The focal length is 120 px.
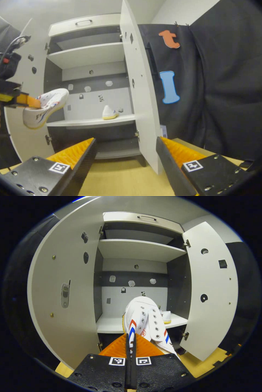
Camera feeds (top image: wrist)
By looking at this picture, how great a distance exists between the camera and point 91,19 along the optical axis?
559 millimetres

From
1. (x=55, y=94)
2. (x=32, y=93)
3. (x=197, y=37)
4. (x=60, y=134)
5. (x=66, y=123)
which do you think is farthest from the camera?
(x=197, y=37)

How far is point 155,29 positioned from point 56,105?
3.985 ft

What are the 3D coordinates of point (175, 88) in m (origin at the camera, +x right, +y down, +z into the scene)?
(0.395, -0.088, 0.935)

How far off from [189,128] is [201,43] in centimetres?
98.1

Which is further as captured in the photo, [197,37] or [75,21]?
[197,37]

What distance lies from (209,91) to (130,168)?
38.94 inches

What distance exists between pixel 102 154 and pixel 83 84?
563 millimetres

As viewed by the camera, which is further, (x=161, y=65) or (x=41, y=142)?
(x=161, y=65)

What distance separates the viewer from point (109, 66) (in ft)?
2.687

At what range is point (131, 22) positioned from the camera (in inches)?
12.12

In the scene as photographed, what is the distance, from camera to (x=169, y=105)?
0.924m

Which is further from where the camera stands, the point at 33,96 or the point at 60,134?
the point at 60,134

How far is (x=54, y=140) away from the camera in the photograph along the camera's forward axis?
0.490 m

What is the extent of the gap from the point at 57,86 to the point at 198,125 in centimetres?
130.6

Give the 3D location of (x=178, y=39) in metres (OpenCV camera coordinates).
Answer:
(0.521, -0.694, 0.970)

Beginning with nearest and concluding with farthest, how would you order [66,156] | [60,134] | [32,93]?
[66,156] < [32,93] < [60,134]

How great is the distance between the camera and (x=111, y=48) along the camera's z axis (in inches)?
24.08

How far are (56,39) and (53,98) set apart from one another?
0.578 metres

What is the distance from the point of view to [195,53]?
931 millimetres

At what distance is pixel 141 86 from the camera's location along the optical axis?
0.320m

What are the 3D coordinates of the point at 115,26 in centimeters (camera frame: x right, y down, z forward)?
(-9.3, -52.4, 59.2)

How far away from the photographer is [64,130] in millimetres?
683
